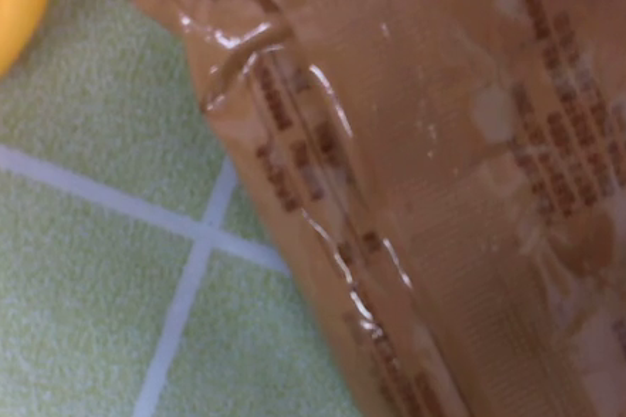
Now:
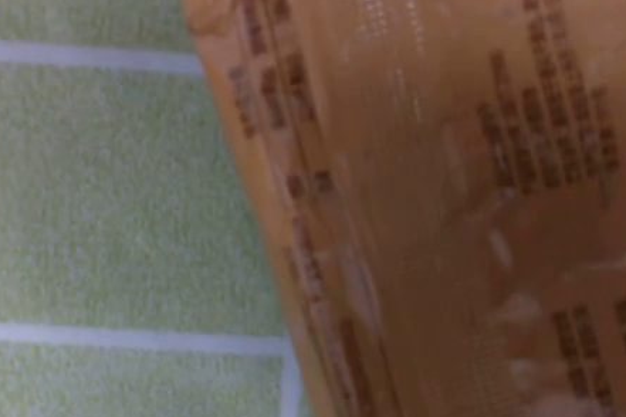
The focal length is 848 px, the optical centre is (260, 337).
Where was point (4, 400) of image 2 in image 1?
[224, 313]
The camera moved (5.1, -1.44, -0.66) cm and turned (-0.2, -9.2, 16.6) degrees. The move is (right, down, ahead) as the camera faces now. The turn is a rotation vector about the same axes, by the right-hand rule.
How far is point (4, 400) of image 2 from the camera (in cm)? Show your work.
Same point in image 1: (224, 313)
Lens distortion: small
Corrected for the turn = (224, 313) rotated by (0.2, 9.2, -16.6) degrees = (353, 302)
Parallax in x = 353 - 4 = 349 px
Pixels from centre = 353 - 260 = 93 px
Depth = (focal length × move right - pixels from centre × move ahead) / parallax = (848 × 5.1 - 93 × (-0.66)) / 349 = (4324.8 - (-61.38)) / 349 = 4386.18 / 349 = 12.6 cm
